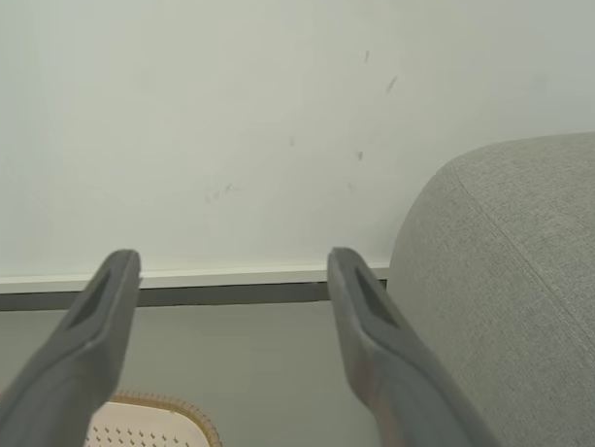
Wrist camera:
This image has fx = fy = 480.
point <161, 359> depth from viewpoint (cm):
65.4
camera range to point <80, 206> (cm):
67.2
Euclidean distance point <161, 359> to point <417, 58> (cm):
51.7
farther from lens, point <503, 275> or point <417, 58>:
point <417, 58>
